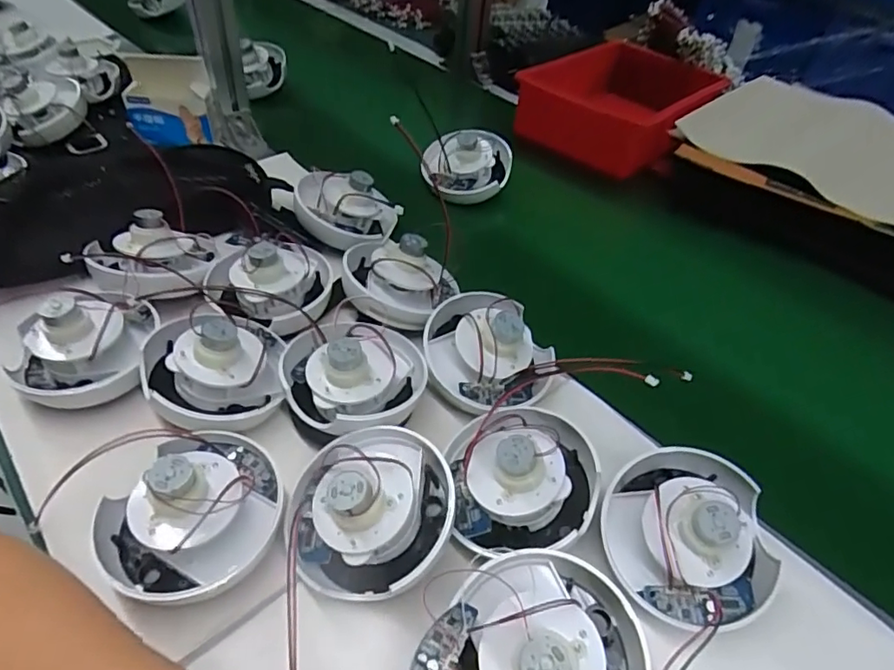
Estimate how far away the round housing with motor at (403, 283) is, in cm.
49.7
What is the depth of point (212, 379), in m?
0.379
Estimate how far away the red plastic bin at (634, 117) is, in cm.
81.8
